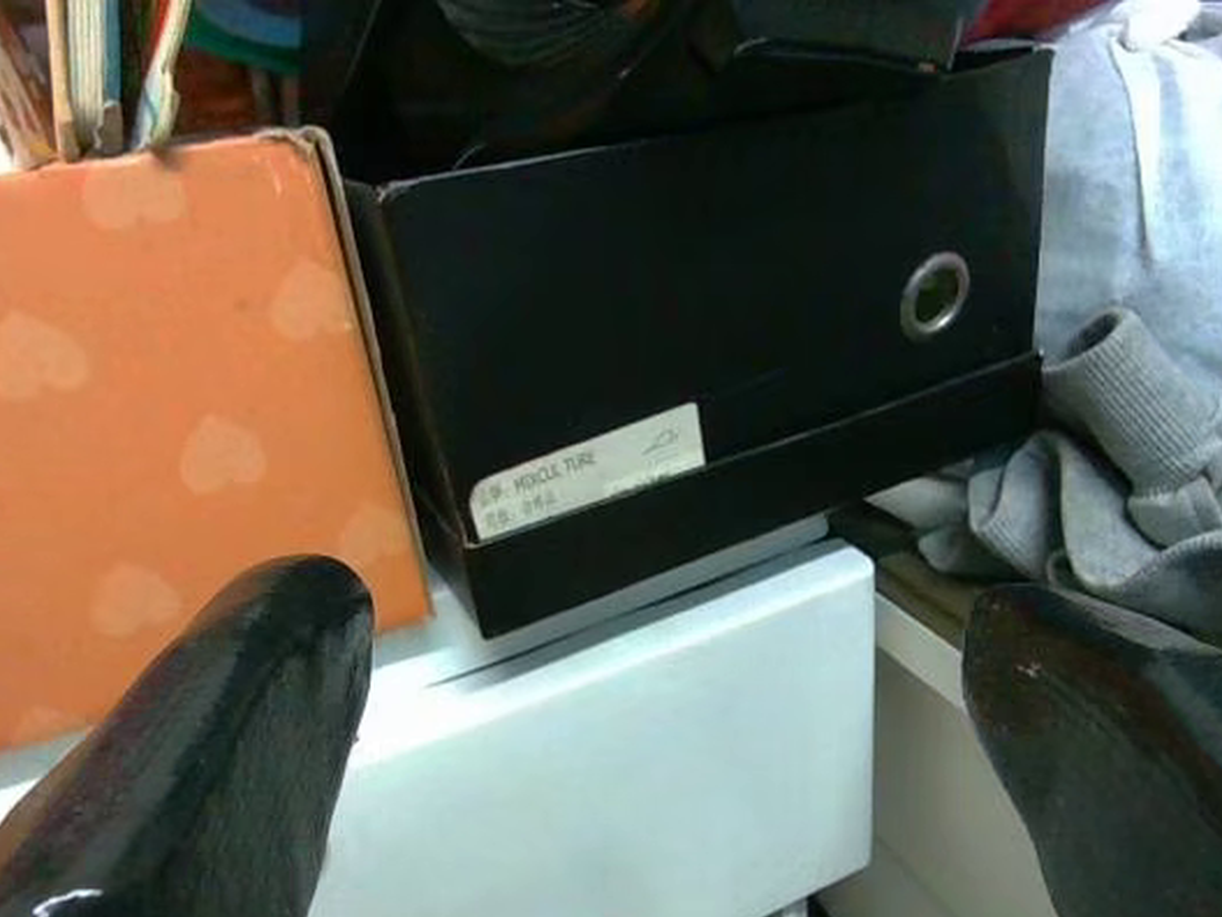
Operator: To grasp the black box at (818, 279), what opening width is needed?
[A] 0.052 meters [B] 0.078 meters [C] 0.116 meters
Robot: C
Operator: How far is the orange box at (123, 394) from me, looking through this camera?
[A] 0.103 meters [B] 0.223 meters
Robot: B
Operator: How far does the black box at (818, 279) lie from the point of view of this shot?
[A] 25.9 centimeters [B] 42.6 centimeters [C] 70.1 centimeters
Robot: A
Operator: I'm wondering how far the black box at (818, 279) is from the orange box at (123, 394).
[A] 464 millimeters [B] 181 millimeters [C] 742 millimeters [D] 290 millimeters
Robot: B
